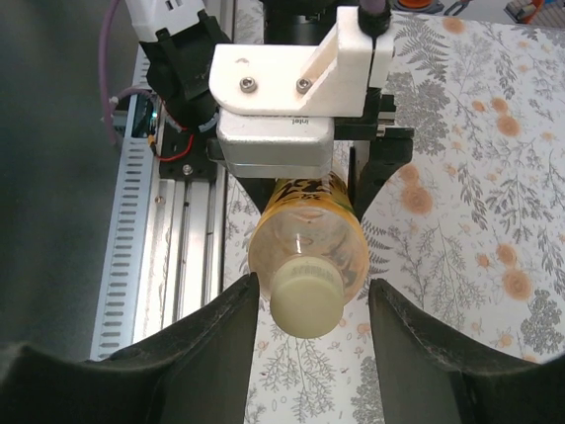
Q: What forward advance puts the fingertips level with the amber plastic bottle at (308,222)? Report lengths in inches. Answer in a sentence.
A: Measured along the approach axis, the fingertips are short of the amber plastic bottle at (308,222) by 1.6 in.
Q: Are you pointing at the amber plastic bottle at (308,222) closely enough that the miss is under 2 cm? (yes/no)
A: yes
